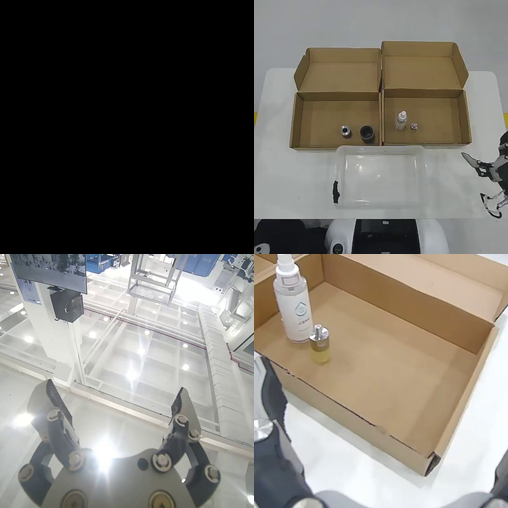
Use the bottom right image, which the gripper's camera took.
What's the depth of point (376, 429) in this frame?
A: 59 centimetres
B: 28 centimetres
B
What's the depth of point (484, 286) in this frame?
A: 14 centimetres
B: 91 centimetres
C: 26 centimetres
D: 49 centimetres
D
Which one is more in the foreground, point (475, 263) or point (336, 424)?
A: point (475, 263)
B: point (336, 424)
B
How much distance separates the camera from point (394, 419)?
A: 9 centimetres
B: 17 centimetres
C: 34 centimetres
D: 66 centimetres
C
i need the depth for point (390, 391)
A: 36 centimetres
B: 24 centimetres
A
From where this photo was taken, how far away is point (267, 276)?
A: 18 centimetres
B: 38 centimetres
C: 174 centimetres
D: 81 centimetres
B
